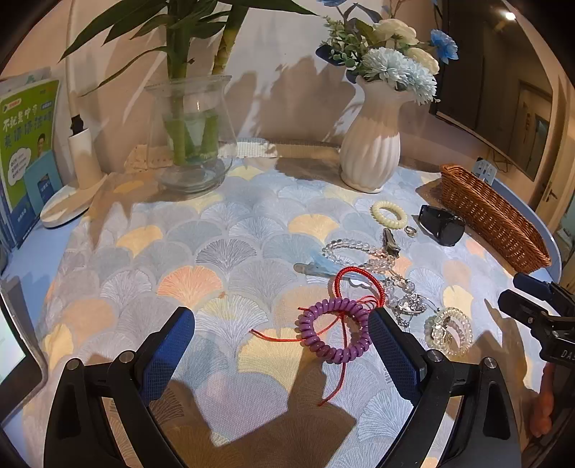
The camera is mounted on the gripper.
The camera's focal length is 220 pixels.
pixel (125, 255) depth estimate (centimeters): 18
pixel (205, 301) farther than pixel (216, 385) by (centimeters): 5
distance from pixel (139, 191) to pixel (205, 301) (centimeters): 22
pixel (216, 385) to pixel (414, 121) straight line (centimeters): 59
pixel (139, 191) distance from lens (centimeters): 27
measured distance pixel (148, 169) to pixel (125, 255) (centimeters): 20
